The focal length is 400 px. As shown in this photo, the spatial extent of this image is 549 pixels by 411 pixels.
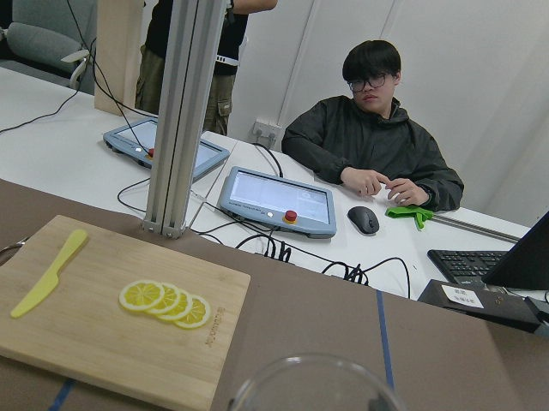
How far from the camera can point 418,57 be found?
231.7 centimetres

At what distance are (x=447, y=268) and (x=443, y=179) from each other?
470mm

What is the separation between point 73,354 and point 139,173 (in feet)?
2.08

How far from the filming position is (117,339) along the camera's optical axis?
486 mm

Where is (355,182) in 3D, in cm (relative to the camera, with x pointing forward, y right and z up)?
(120.8, 24.4, 6.6)

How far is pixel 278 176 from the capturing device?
44.50 inches

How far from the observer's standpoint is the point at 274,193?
106.7 cm

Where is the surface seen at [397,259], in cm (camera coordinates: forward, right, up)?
(100.2, 30.9, -14.1)

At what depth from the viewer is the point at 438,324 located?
0.69 m

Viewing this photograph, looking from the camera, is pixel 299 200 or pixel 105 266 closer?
pixel 105 266

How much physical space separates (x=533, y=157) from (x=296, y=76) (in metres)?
1.43

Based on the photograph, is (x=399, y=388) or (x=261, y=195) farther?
(x=261, y=195)

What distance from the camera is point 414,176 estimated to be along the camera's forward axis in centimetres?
141.6

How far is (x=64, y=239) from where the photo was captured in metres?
0.60

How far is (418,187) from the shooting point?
48.85 inches

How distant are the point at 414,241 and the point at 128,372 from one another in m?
0.86

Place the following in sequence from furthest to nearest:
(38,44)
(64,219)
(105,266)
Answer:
1. (38,44)
2. (64,219)
3. (105,266)

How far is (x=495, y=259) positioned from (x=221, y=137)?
0.91 metres

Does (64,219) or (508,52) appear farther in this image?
(508,52)

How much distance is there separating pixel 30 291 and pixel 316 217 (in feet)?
2.19

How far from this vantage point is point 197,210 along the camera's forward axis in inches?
37.59

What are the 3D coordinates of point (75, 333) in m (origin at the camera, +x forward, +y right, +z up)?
(0.477, -0.240, -0.156)

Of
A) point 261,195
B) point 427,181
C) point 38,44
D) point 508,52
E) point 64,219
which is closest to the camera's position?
point 64,219
